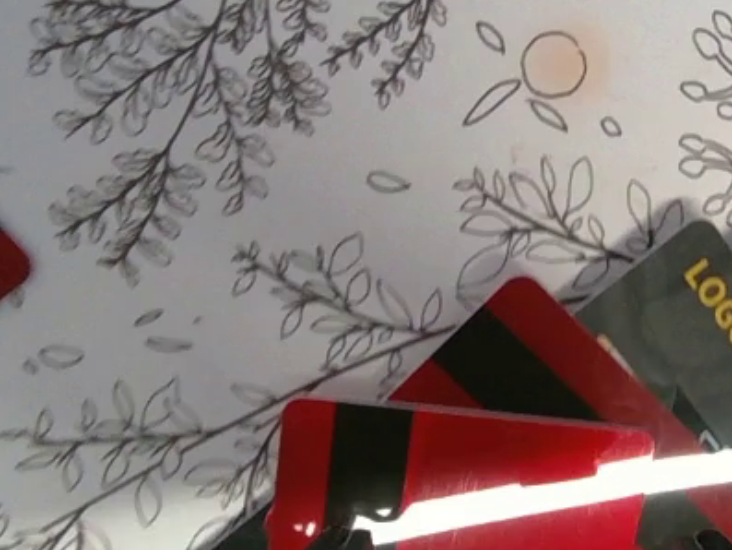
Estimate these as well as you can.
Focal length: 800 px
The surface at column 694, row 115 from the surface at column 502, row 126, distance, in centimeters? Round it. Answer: 3 cm
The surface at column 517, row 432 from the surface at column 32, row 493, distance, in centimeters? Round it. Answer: 7 cm
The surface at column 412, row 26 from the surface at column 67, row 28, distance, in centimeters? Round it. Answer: 4 cm
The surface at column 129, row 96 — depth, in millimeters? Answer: 109 mm
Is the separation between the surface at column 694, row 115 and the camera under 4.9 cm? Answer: no
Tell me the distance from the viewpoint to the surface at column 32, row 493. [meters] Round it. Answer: 0.12 m
